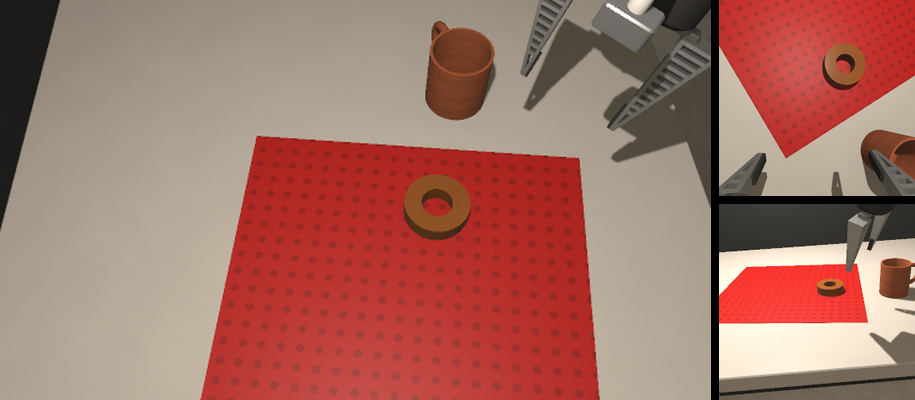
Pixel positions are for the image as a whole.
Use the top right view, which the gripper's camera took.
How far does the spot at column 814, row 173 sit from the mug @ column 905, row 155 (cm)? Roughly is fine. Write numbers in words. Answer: Fifteen centimetres
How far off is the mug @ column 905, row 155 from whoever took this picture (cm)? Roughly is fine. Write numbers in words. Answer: Twenty-five centimetres
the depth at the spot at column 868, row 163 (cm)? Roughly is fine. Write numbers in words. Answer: Twenty-four centimetres
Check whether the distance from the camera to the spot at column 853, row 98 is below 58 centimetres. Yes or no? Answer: Yes
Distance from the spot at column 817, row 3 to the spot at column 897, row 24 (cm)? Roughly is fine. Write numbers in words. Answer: Fifteen centimetres
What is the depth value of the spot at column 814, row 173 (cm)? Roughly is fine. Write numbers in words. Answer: Twenty-four centimetres
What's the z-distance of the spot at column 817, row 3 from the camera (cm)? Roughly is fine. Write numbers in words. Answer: Twenty-seven centimetres
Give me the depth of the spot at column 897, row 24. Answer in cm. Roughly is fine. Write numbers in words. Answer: Twenty-nine centimetres
